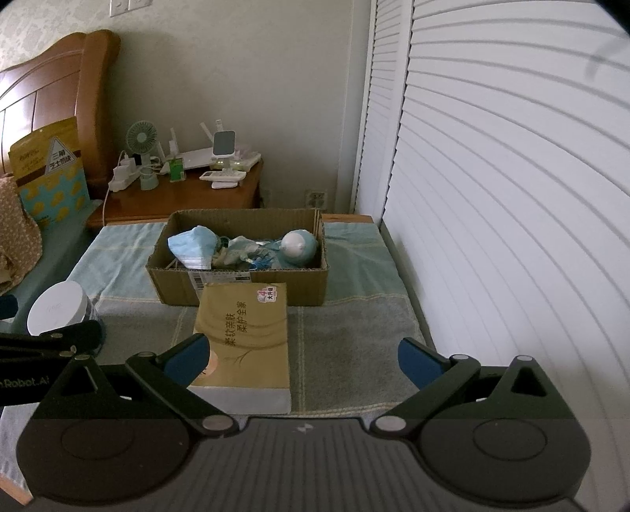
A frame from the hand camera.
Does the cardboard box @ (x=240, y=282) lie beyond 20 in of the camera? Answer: No
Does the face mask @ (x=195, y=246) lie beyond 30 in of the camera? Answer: No
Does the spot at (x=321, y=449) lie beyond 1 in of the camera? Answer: Yes
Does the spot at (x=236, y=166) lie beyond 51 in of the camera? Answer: No
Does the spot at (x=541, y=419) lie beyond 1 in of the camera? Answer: Yes
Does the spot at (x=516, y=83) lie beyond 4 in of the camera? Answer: Yes
